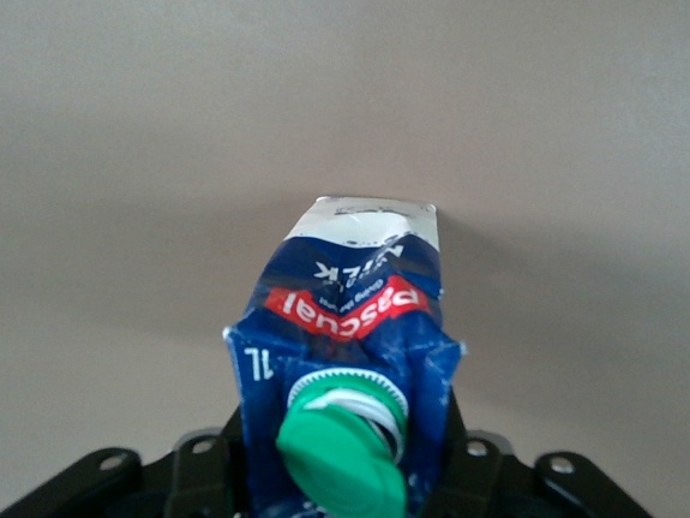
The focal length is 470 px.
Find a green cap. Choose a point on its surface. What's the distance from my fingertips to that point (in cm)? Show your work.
Where the fingertips would meet: pixel (356, 407), depth ≈ 16.4 cm
Green cap: pixel (337, 458), depth ≈ 10.3 cm
Forward = object depth − fingertip depth = 10.3 − 16.4 = -6.1 cm
Right of the fingertips ≈ 0.0 cm
Down from the fingertips ≈ -1.1 cm
Distance = √(forward² + right² + down²) = √((-6.1)² + 0.0² + (-1.1)²) = 6.2 cm
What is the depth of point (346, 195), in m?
0.291
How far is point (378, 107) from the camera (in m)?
0.277
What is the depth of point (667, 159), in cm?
27.7
